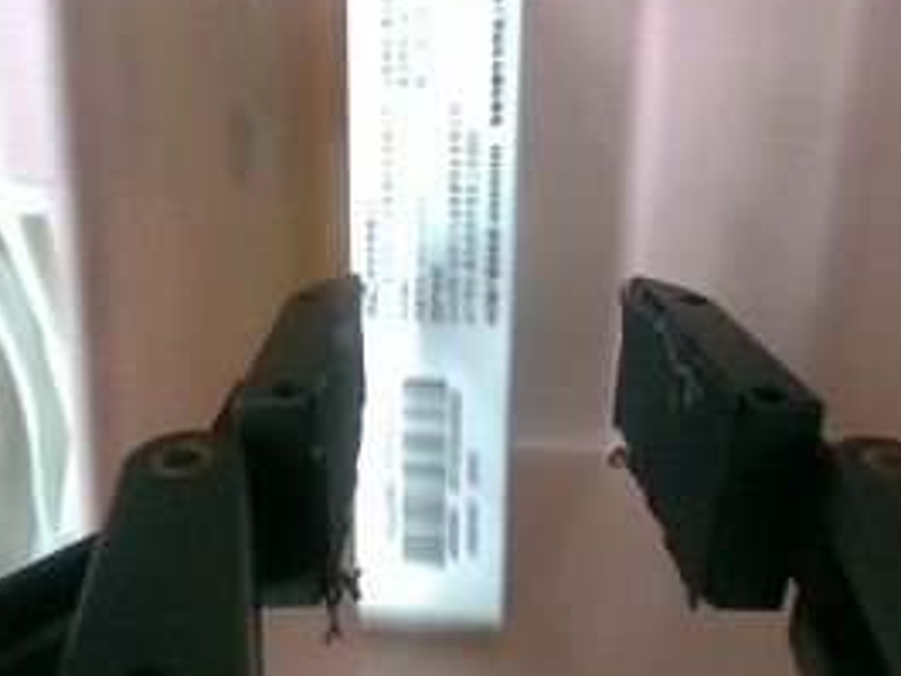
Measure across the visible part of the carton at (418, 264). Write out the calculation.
Actual size ≈ 2.8 cm
Endpoints: (351, 264), (515, 264)
Size in the image = 515 − 351 = 164 px
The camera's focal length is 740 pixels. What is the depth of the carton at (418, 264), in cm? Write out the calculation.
Depth = focal length × actual size / size in the image = 740 × 2.8 / 164 = 12.6 cm
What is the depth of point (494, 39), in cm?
12.0
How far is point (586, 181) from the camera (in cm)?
21.3
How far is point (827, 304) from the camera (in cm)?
21.1
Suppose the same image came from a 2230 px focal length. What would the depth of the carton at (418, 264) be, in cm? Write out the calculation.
Depth = focal length × actual size / size in the image = 2230 × 2.8 / 164 = 38.1 cm
